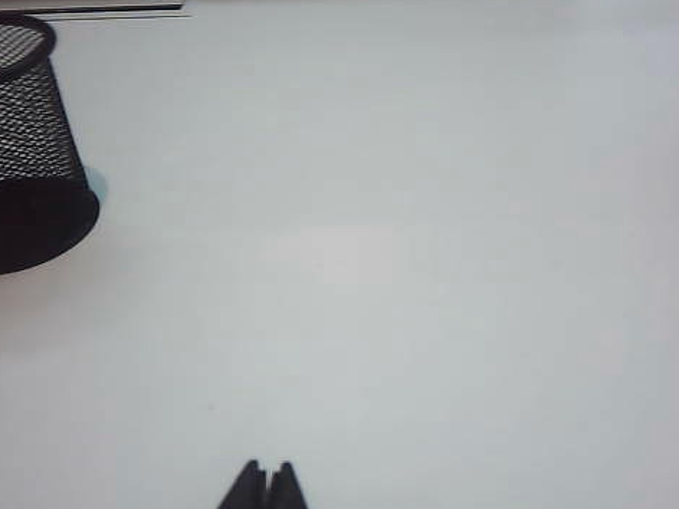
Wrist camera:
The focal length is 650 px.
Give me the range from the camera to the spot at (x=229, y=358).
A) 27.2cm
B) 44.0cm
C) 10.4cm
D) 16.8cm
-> A)
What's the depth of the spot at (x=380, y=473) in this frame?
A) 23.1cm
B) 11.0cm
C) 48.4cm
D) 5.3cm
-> A)
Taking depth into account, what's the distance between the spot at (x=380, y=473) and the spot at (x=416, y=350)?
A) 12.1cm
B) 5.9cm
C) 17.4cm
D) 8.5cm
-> B)
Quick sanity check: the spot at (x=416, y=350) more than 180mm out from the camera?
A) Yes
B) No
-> A)
